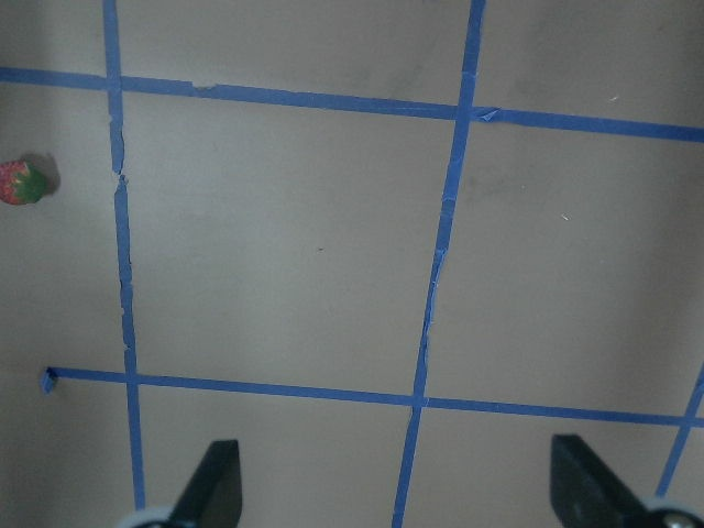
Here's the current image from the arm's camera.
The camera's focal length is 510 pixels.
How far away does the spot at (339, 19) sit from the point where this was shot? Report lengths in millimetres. 335
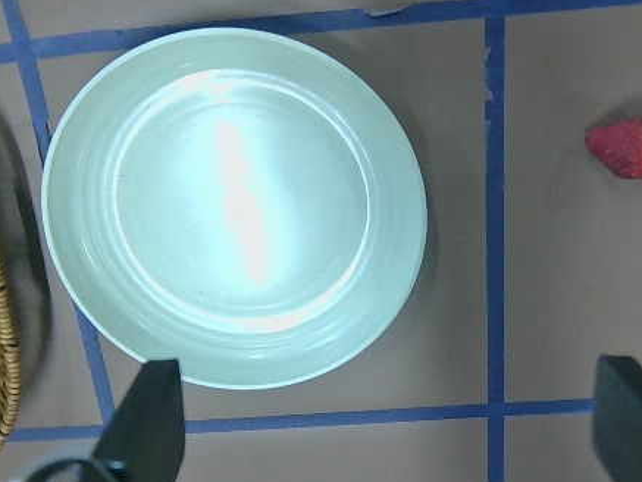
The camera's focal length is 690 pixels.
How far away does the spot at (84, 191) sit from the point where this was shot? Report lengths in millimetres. 360
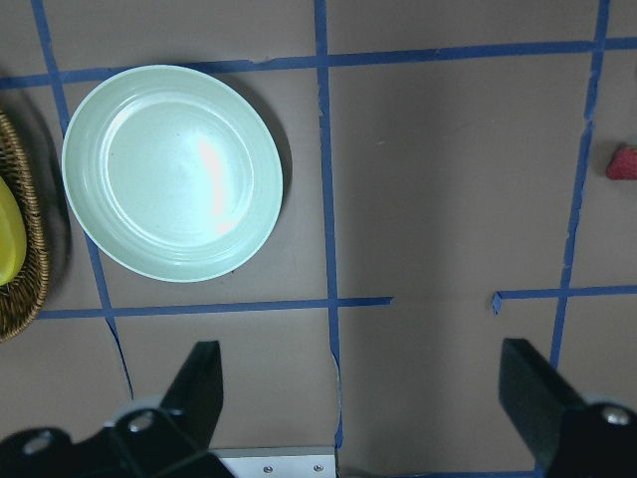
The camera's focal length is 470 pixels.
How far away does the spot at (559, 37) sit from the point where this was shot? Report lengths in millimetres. 396
